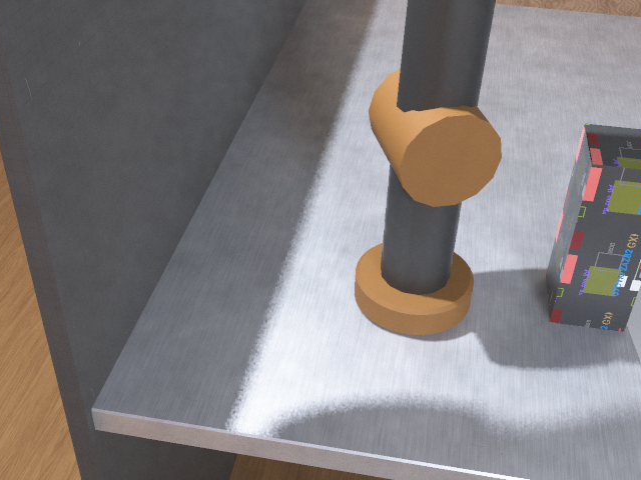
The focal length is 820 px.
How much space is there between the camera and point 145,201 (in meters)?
0.804

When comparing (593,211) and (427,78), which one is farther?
(593,211)

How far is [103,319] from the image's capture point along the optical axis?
2.415 ft

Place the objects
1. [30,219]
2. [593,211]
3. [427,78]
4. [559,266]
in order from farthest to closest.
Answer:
[559,266] → [593,211] → [427,78] → [30,219]

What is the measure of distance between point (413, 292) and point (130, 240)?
28.0cm

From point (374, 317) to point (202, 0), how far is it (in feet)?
1.297

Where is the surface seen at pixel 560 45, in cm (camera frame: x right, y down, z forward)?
(40.8, -33.1, 139.1)

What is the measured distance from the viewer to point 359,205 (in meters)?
0.999

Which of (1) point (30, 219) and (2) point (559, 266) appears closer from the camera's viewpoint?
(1) point (30, 219)

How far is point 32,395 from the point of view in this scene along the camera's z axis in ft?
5.021

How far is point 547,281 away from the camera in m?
0.885

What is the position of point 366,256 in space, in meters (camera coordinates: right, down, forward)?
(0.048, 0.017, 0.864)

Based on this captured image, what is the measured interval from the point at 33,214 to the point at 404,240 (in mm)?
346

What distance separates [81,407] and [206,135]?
388 millimetres

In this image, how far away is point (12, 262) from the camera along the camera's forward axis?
6.027ft

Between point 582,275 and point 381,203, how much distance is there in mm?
285

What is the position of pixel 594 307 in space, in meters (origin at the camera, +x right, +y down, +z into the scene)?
(0.274, 0.068, 0.820)

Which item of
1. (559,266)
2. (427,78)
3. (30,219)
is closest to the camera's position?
(30,219)

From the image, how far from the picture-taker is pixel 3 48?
0.513 metres

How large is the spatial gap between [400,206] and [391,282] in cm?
9.4

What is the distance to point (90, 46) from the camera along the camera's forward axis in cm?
63.6

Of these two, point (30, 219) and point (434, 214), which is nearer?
point (30, 219)

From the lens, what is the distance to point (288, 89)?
4.057 ft
